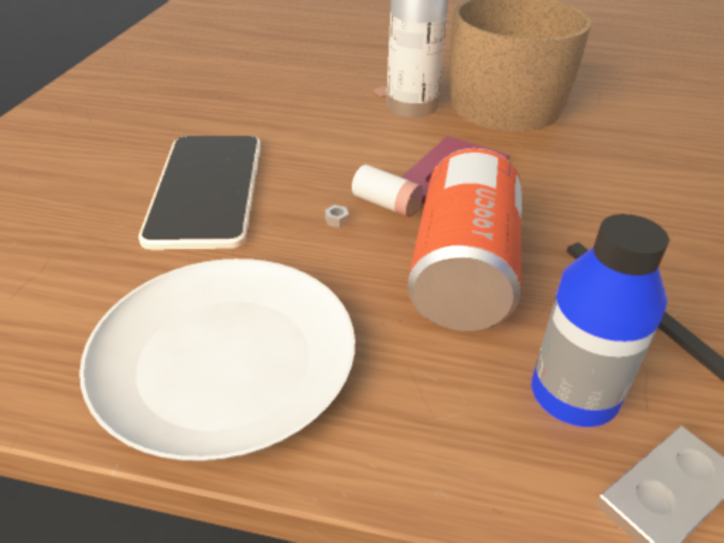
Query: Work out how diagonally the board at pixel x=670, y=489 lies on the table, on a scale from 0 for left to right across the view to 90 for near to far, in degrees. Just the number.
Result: 36
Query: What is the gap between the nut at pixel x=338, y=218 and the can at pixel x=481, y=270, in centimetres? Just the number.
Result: 6
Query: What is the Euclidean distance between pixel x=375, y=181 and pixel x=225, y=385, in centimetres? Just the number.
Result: 20
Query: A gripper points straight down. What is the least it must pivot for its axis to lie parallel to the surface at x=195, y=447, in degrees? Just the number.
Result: 65
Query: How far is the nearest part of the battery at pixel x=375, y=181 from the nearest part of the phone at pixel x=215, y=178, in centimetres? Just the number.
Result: 8
